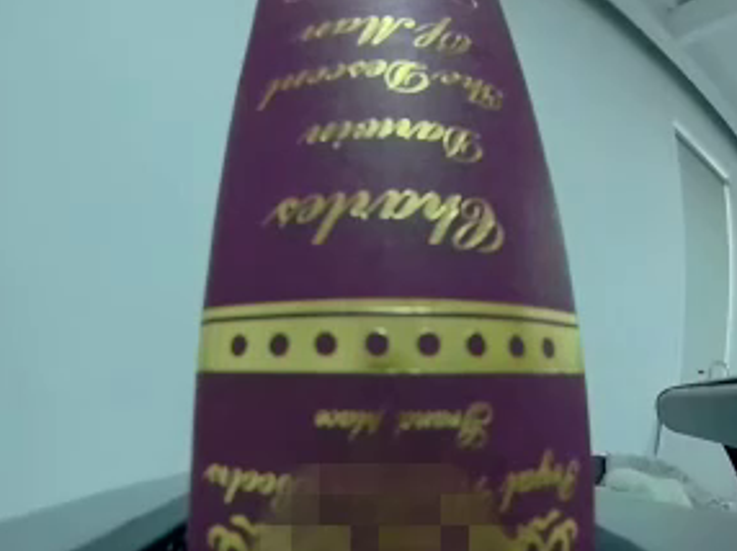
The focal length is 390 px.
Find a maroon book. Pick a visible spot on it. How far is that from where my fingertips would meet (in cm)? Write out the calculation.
Where the fingertips would meet: pixel (380, 459), depth ~ 11.0 cm
Maroon book: pixel (390, 310), depth ~ 6.0 cm
Forward = object depth - fingertip depth = 6.0 - 11.0 = -5.0 cm
Right of the fingertips ~ -0.2 cm
Down from the fingertips ~ -4.9 cm
Total distance = sqrt(forward**2 + right**2 + down**2) = sqrt((-5.0)**2 + (-0.2)**2 + (-4.9)**2) = 7.0 cm
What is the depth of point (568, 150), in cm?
122.7
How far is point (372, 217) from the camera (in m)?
0.063
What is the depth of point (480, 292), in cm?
6.2
